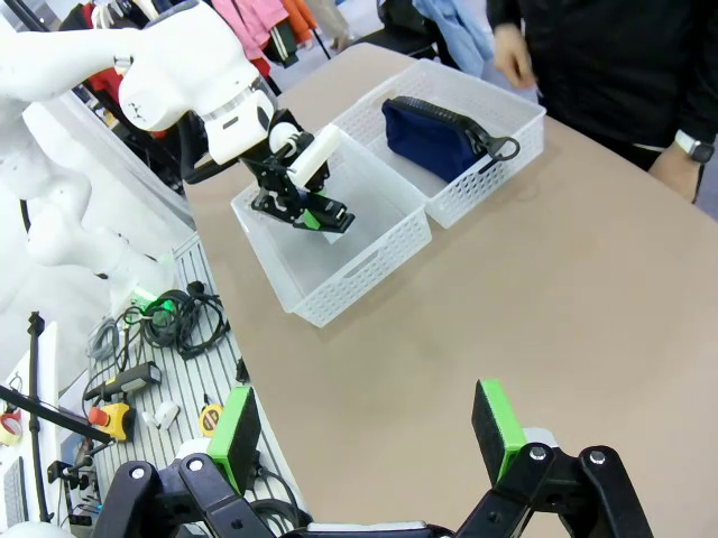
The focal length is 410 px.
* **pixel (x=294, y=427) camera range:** 0.475m
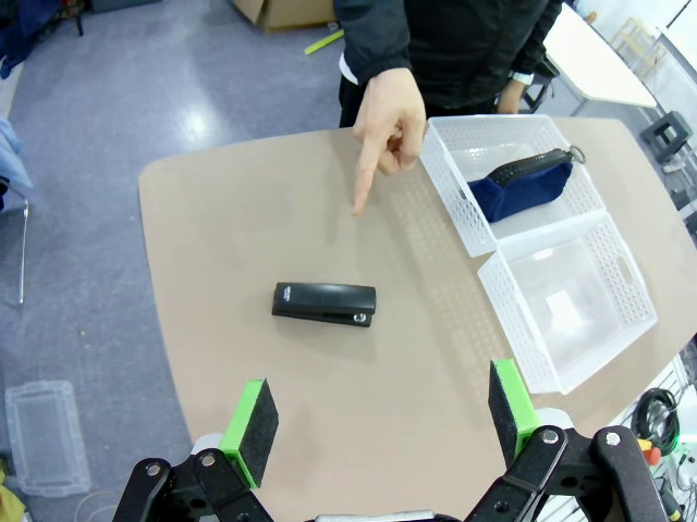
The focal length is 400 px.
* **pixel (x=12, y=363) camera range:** 1.037m
